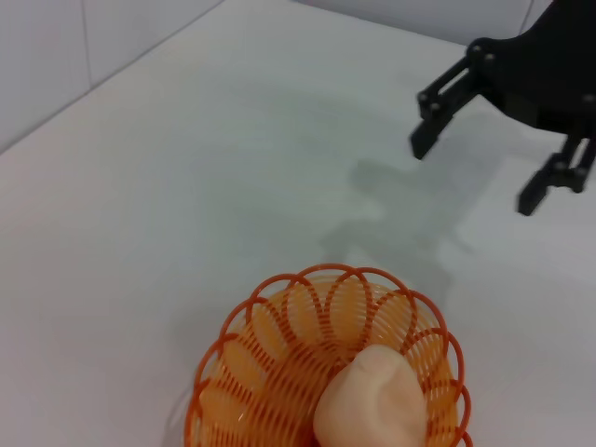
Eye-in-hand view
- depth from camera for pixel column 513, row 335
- 39.1 cm
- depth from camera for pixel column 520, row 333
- 39.4 cm
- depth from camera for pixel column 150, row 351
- 34.0 cm
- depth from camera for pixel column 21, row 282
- 36.5 cm
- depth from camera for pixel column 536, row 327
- 40.1 cm
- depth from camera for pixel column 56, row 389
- 31.4 cm
